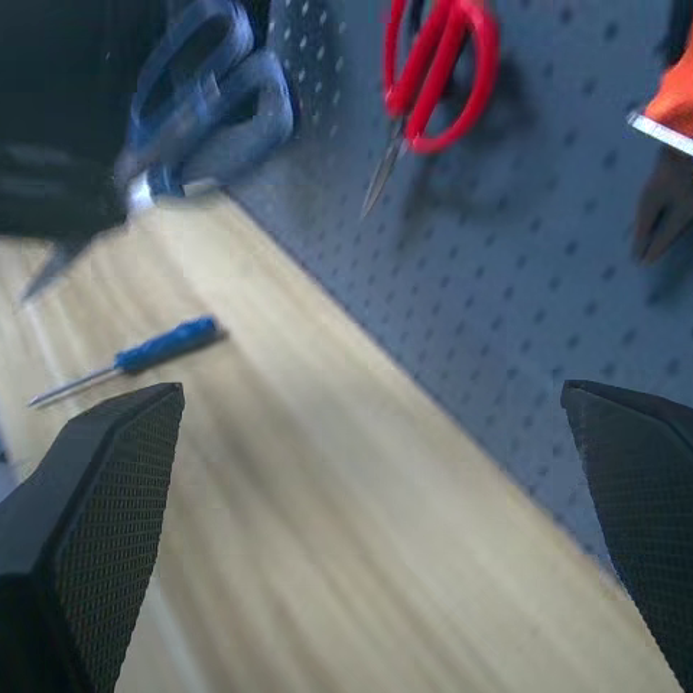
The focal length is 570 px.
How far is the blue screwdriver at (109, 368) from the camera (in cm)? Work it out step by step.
Real span ≈ 14.5 cm
Endpoints: (31, 401), (217, 325)
Span in pixels = sqrt((217 - 31)^2 + (401 - 325)^2) = 201 px
Distance = focal length * real span / span in pixels = 570 * 14.5 / 201 = 41.1 cm
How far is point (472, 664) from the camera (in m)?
0.283
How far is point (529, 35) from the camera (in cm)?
25.2
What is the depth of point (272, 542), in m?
0.324
